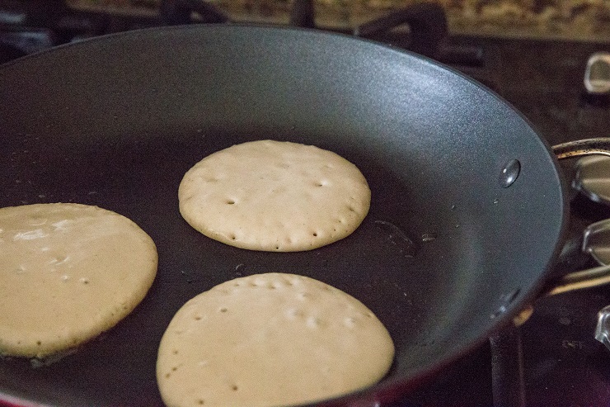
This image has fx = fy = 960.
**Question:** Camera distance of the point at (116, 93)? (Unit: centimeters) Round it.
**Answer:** 54 cm

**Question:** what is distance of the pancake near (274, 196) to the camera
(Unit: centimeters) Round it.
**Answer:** 49 cm

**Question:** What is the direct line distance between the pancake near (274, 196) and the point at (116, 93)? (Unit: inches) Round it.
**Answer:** 5 in

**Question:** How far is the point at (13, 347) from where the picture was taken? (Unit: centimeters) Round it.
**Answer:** 42 cm

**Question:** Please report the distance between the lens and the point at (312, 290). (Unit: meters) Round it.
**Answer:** 0.45 m

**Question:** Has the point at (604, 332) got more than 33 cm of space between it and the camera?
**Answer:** Yes

